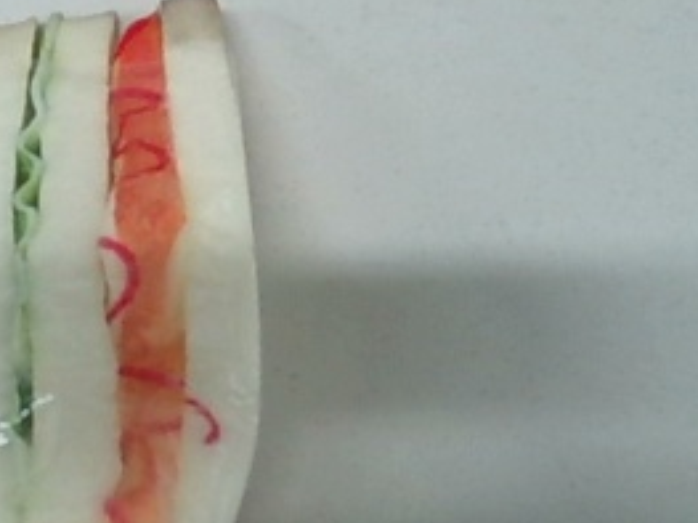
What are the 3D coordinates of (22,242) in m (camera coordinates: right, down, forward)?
(-0.049, -0.003, 0.149)

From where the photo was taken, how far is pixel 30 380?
13.6 cm

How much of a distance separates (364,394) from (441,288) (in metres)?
0.03

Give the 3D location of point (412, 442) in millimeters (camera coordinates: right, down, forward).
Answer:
(13, 38, 218)

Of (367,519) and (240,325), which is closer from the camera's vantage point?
(240,325)

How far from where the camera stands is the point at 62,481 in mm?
129

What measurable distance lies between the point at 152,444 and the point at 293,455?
82 millimetres

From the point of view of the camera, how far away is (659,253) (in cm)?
22.3

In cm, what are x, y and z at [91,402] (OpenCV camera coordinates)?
(-3.5, 1.9, 13.6)

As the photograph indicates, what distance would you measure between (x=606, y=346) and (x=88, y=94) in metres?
0.12

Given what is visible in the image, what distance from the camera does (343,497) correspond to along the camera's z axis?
0.22m

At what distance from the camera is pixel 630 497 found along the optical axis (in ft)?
0.75

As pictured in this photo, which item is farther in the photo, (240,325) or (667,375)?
(667,375)

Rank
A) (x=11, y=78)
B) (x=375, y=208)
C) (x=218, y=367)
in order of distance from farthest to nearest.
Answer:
1. (x=375, y=208)
2. (x=11, y=78)
3. (x=218, y=367)

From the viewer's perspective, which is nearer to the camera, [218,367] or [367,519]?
[218,367]

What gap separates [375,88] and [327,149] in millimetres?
15

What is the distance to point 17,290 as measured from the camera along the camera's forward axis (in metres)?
0.14

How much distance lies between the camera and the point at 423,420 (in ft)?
0.71

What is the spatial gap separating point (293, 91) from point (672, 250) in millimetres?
84

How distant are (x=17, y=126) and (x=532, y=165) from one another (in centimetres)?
10.3

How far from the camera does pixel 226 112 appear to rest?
0.17 m

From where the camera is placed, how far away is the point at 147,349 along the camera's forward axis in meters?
0.14

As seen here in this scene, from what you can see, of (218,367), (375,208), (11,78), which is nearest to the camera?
(218,367)
